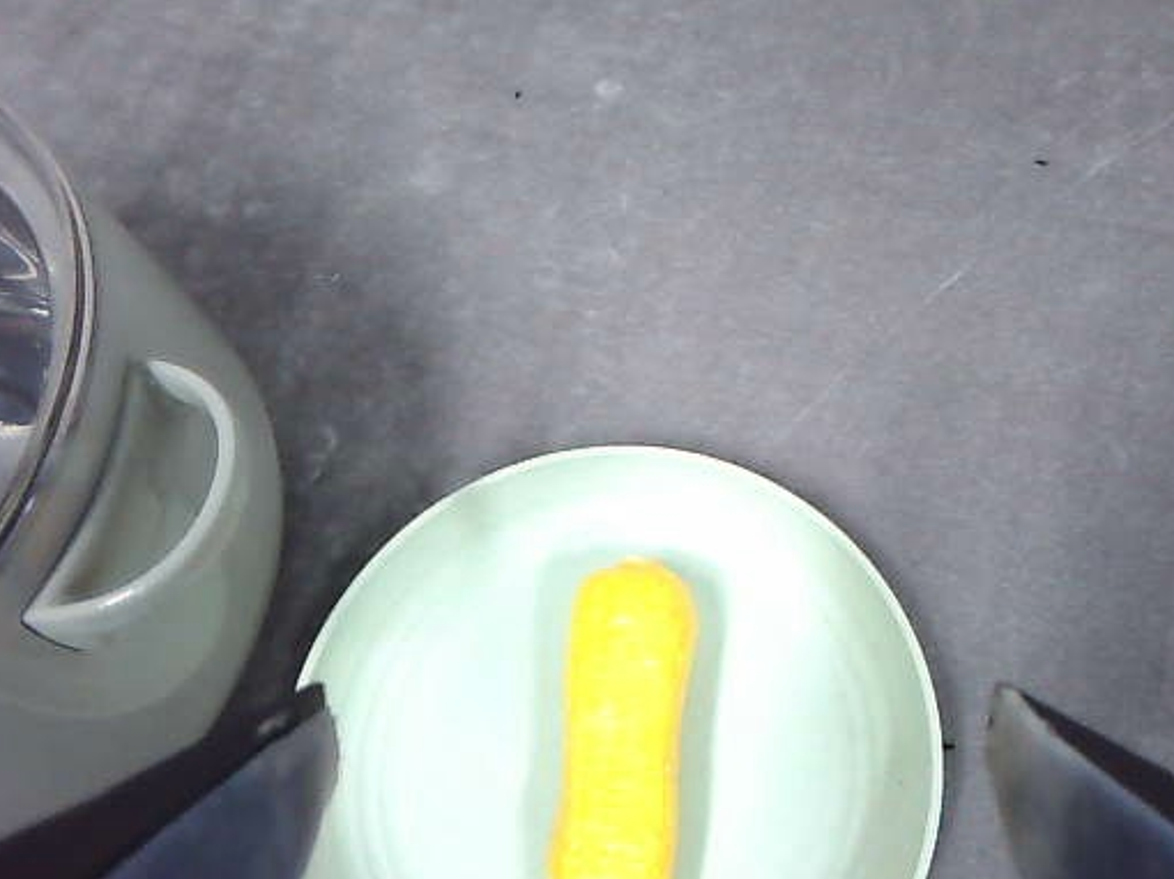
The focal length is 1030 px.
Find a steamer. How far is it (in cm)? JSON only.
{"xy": [141, 608], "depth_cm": 24.4}
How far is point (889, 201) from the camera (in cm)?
42.2
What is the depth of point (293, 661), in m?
0.359
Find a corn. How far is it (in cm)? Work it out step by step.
Position in the image: (624, 767)
Edges: (560, 790), (677, 801)
Size in the image = √((677 - 560)² + (801 - 790)²) = 118 px
Physical size ≈ 3.4 cm
Depth = focal length · physical size / size in the image = 1030 · 3.4 / 118 = 29.7 cm
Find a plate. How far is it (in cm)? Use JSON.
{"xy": [829, 654], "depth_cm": 33.9}
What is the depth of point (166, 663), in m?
0.290
